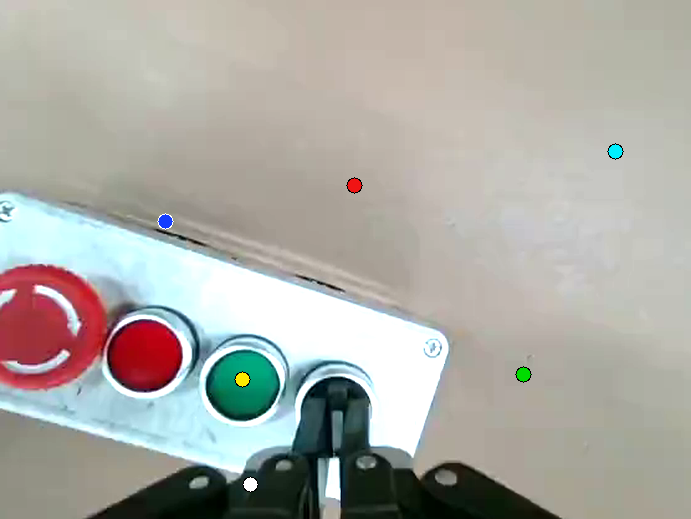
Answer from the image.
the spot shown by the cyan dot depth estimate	241 mm
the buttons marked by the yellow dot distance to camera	161 mm
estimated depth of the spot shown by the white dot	104 mm
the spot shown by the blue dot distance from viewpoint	232 mm
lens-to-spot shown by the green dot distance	249 mm
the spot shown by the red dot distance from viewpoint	236 mm
